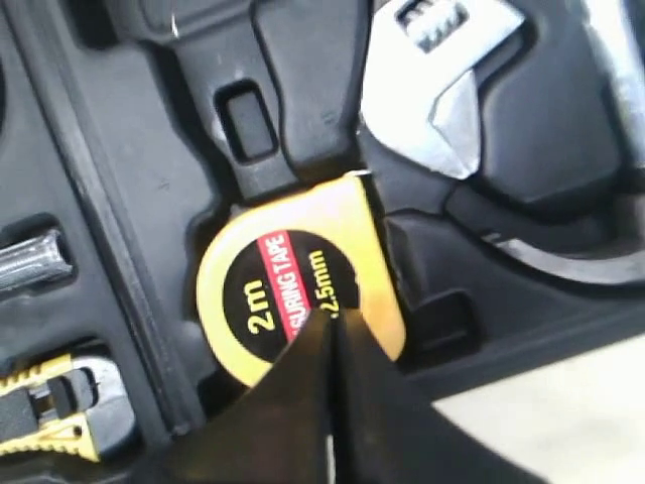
what depth is the spot at x=382, y=108 at
[1] 27.1 centimetres [2] 7.6 centimetres [3] 4.0 centimetres [4] 14.4 centimetres
=> 4
what depth is the spot at x=483, y=434 at
[1] 47.4 centimetres [2] 18.5 centimetres [3] 11.5 centimetres [4] 29.6 centimetres
=> 2
what depth is the spot at x=362, y=367 at
[1] 8.8 centimetres [2] 4.8 centimetres [3] 2.6 centimetres
=> 1
